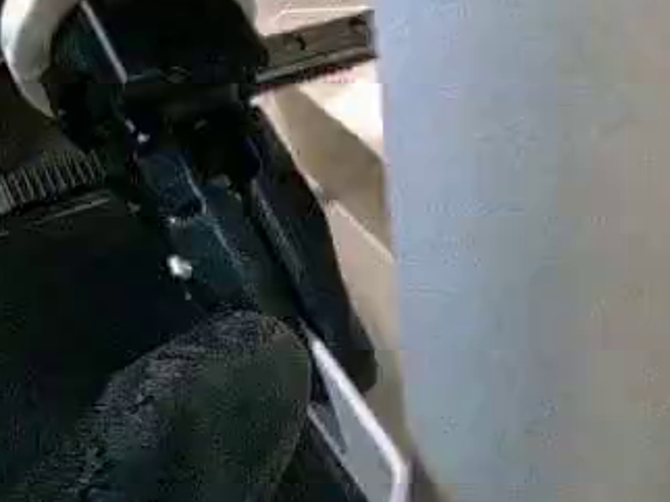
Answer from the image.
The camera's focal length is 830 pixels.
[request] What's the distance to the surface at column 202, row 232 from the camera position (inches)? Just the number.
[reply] 7.7
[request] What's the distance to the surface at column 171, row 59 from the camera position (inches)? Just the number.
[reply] 7.8
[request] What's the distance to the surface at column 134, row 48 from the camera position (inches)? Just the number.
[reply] 7.8
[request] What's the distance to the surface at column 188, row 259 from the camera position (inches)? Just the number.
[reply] 7.8
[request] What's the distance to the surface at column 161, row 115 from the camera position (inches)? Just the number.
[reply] 8.0
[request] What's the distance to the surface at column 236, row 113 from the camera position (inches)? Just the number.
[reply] 8.2
